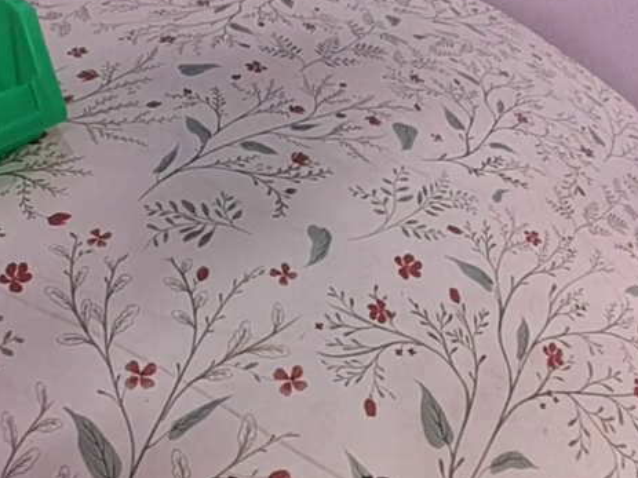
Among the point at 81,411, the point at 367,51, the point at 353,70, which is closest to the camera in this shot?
the point at 81,411

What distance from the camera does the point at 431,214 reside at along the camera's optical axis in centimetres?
27.9

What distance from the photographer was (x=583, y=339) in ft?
0.799

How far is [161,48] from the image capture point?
337 mm

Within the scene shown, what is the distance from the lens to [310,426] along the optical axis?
7.04 inches

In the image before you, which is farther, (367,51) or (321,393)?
(367,51)

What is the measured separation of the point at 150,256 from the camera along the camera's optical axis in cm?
21.3

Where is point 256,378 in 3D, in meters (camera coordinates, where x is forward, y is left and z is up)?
(0.187, 0.025, -0.058)

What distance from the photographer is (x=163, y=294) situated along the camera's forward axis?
0.202 m

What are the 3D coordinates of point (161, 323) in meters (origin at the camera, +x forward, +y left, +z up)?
(0.193, 0.068, -0.036)

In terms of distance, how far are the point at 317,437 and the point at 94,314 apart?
0.109 m

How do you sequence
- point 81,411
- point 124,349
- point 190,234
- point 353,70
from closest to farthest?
1. point 81,411
2. point 124,349
3. point 190,234
4. point 353,70

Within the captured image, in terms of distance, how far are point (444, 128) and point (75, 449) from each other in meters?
0.321

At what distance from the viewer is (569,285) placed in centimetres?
27.0

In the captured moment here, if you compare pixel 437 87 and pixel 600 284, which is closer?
pixel 600 284

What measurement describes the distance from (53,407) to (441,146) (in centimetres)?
29.3

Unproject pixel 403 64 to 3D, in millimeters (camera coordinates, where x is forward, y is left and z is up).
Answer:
(407, -78, 160)

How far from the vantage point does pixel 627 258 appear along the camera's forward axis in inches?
12.11

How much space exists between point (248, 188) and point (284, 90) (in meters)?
0.110

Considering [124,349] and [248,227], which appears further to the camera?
[248,227]

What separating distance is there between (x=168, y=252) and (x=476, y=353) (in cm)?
15.9

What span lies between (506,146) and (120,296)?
307mm

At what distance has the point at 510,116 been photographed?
0.396 meters
